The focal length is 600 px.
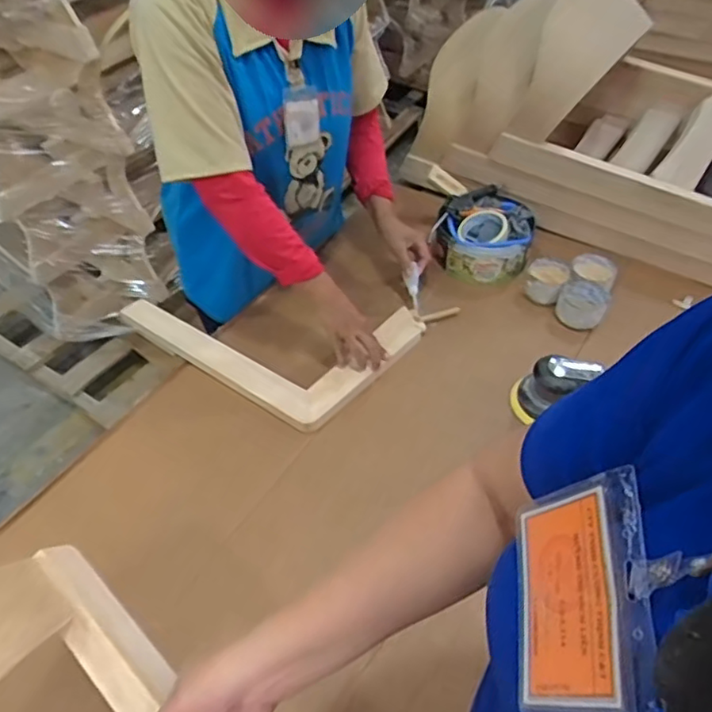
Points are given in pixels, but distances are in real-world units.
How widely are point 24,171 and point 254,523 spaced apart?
43.93 inches

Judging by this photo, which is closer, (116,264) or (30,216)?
(30,216)

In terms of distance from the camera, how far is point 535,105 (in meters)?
1.331

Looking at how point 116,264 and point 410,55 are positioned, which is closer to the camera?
point 116,264

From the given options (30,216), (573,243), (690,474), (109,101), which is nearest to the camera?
(690,474)

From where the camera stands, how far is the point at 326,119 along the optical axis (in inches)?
37.52

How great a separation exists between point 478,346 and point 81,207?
113.0 cm

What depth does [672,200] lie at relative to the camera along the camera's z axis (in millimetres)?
1011

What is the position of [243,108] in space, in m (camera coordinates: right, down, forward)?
(-0.160, -0.354, 0.852)

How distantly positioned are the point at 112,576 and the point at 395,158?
239.8 cm

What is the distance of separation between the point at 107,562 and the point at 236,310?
0.516m

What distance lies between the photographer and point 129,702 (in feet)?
1.629

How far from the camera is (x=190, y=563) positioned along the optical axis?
808 millimetres

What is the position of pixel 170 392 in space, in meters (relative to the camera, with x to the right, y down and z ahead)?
(-0.306, 0.059, 0.992)

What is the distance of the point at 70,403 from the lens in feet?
6.071

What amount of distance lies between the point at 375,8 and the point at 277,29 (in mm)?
1630

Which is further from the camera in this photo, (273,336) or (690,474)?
(273,336)

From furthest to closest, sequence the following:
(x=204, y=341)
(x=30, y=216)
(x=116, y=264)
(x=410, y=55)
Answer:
(x=410, y=55) → (x=116, y=264) → (x=30, y=216) → (x=204, y=341)

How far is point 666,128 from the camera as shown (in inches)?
54.24

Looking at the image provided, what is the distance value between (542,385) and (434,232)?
0.408 meters

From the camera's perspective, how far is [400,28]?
2.530 metres

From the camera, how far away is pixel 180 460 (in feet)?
2.937

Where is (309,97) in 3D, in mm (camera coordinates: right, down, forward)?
(-71, -395, 908)
